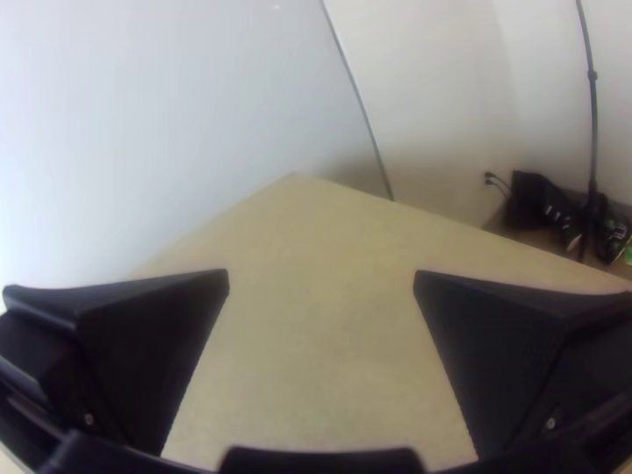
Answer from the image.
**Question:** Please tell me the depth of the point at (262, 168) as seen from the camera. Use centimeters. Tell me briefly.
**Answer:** 67.9 centimetres from the camera.

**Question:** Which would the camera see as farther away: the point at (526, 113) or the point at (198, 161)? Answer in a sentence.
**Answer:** The farther one is the point at (526, 113).

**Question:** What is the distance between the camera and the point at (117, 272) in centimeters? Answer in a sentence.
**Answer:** It's 57.9 centimetres away.

